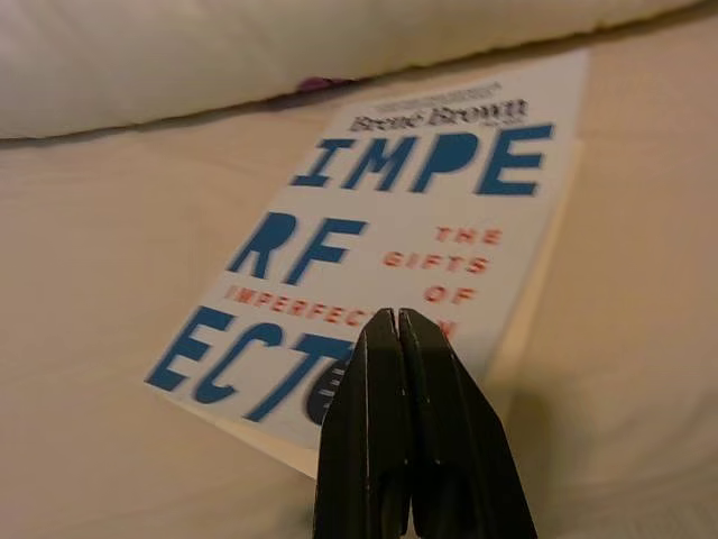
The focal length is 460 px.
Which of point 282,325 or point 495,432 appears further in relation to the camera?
point 282,325

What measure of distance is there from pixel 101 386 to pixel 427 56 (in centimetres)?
25.9

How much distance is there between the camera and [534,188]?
21.3 cm

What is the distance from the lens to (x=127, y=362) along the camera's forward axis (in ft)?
0.667

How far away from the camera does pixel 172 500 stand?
0.175 metres

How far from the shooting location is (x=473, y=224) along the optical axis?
205mm

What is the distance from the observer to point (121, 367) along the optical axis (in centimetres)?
20.3

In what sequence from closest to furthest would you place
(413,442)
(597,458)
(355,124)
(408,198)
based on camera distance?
(413,442) → (597,458) → (408,198) → (355,124)

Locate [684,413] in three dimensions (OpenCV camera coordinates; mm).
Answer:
(122, 55, 171)

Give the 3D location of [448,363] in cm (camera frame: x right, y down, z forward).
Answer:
(1.6, 1.7, 8.2)

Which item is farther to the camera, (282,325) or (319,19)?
(319,19)

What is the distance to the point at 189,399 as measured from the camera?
0.186m

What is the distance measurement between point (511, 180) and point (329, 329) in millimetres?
111

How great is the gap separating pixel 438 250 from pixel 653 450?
0.357 ft

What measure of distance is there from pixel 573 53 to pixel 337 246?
0.644ft

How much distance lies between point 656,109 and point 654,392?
15.4cm

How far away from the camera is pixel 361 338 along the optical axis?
0.310ft

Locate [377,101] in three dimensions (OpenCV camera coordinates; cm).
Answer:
(1.2, -10.2, 28.5)

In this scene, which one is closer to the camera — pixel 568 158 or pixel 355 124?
pixel 568 158

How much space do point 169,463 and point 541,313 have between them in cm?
15.8

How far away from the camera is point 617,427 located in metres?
0.171

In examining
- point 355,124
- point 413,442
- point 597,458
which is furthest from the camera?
point 355,124

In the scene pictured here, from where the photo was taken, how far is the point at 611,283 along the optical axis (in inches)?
7.54
